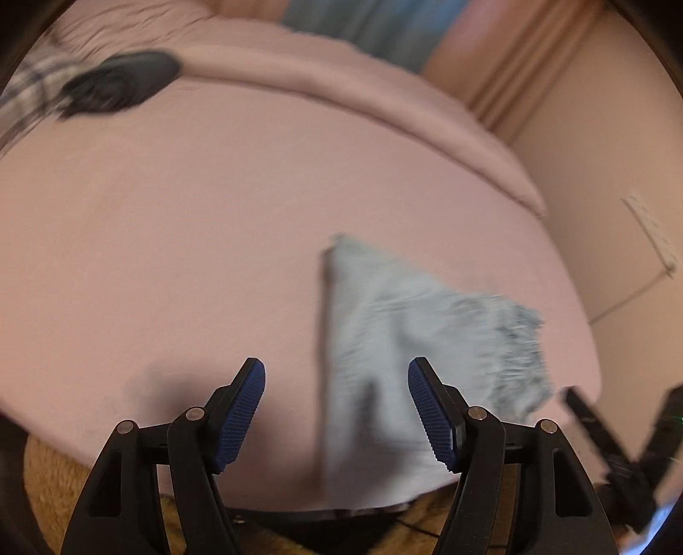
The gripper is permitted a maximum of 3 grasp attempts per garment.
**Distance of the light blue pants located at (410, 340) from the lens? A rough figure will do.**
213 mm

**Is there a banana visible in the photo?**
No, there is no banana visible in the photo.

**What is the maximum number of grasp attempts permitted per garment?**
3 grasp attempts

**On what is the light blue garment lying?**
The light blue garment is lying on the bed.

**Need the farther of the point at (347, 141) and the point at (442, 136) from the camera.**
the point at (442, 136)

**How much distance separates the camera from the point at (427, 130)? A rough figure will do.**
561 mm

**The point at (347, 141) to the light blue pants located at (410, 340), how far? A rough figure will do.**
375 mm

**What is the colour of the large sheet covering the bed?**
Light pink

